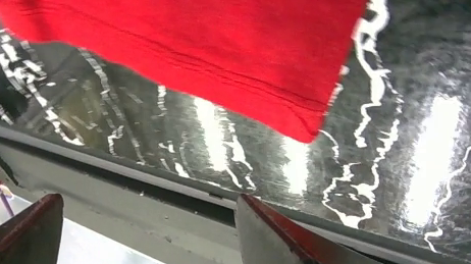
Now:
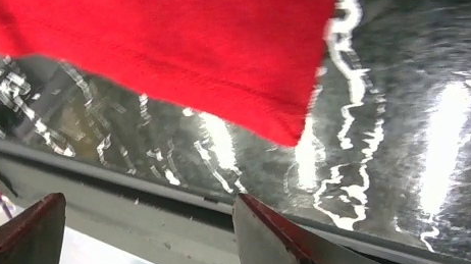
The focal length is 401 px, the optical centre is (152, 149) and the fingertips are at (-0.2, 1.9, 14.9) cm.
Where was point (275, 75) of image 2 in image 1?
[298, 72]
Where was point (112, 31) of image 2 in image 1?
[140, 21]
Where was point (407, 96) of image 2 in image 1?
[425, 98]
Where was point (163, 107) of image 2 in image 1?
[181, 99]
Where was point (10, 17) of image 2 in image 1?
[36, 3]
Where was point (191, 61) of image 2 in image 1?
[215, 55]
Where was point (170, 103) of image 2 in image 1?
[190, 96]
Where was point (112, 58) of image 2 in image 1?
[137, 49]
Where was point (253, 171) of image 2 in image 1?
[264, 167]
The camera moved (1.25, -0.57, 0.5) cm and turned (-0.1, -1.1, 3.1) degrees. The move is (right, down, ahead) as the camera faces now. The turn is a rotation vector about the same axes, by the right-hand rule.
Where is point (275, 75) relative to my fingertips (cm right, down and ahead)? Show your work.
Same point in image 1: (298, 72)
Lens distortion: small
With the camera's turn undone = (298, 72) rotated by (0.1, 1.1, -3.1) degrees = (302, 63)
Disparity in x = 302 - 275 = 27 px
Pixels from centre = 302 - 152 = 150 px
Depth = (focal length × move right - pixels from centre × move ahead) / disparity = (401 × 1.25 - 150 × 0.5) / 27 = (501.25 - 75) / 27 = 426.25 / 27 = 15.8 cm
Right of the camera = (x - centre x) × depth / focal length = (275 - 152) × 15.8 / 401 = 4.8 cm
Down from the camera = (y - centre y) × depth / focal length = (75 - 149) × 15.8 / 401 = -2.9 cm
Offset = (right, down, depth) - fingertips = (4.8, -2.9, 15.8) - (-0.2, 1.9, 14.9) = (5.0, -4.8, 0.9) cm
Between the fingers? no
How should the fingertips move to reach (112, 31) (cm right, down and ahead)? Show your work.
Same point in image 1: (140, 21)
Lens distortion: small
With the camera's turn undone = (140, 21) rotated by (0.1, 1.1, -3.1) degrees = (141, 21)
Disparity in x = 141 - 112 = 29 px
Pixels from centre = 141 - 152 = -11 px
Depth = (focal length × move right - pixels from centre × move ahead) / disparity = (401 × 1.25 - (-11) × 0.5) / 29 = (501.25 - (-5.5)) / 29 = 506.75 / 29 = 17.5 cm
Right of the camera = (x - centre x) × depth / focal length = (112 - 152) × 17.5 / 401 = -1.7 cm
Down from the camera = (y - centre y) × depth / focal length = (31 - 149) × 17.5 / 401 = -5.1 cm
Offset = (right, down, depth) - fingertips = (-1.7, -5.1, 17.5) - (-0.2, 1.9, 14.9) = (-1.5, -7.0, 2.6) cm
Between the fingers? no
